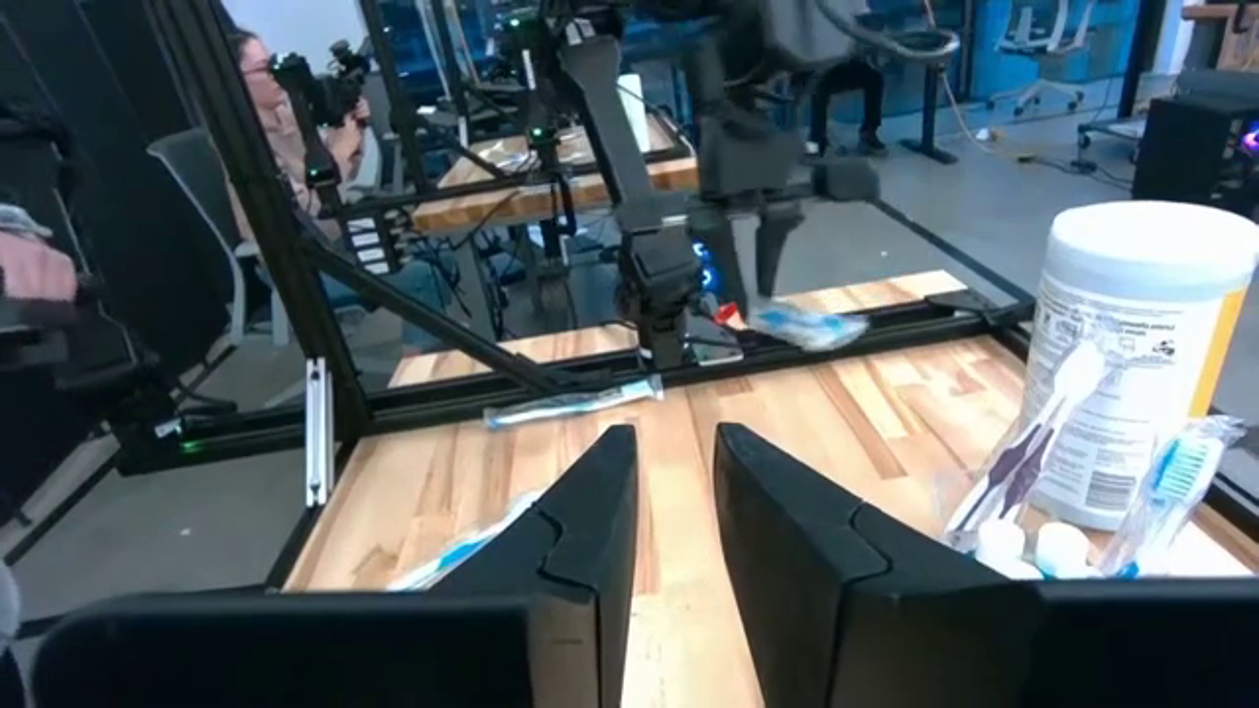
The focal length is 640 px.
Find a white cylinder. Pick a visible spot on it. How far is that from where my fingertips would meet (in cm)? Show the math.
Where the fingertips would meet: at (688, 458), depth ≈ 10.9 cm
White cylinder: at (1147, 258), depth ≈ 37.1 cm
Forward = object depth - fingertip depth = 37.1 - 10.9 = 26.2 cm
Right of the fingertips ≈ 29.5 cm
Down from the fingertips ≈ -7.2 cm
Straight-line distance = sqrt(forward^2 + right^2 + down^2) = sqrt(26.2^2 + 29.5^2 + (-7.2)^2) = 40.1 cm
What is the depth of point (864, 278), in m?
2.855
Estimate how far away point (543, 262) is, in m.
3.044
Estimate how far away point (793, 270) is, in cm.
304.7
